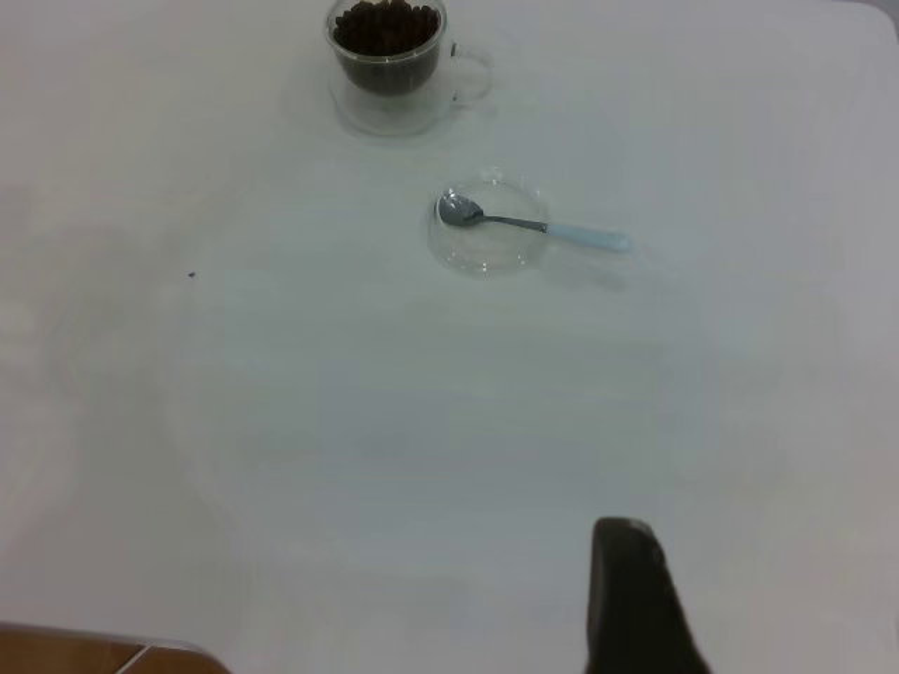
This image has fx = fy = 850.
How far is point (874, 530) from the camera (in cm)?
47.6
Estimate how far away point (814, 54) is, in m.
0.673
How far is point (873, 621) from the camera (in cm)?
45.0
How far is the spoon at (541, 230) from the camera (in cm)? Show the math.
True size: about 13.5 cm
Opposite edges: (439, 205), (627, 252)
Size in the image = sqrt((627 - 439)^2 + (252 - 205)^2) = 194 px
Depth = focal length * true size / size in the image = 850 * 13.5 / 194 = 59.1 cm
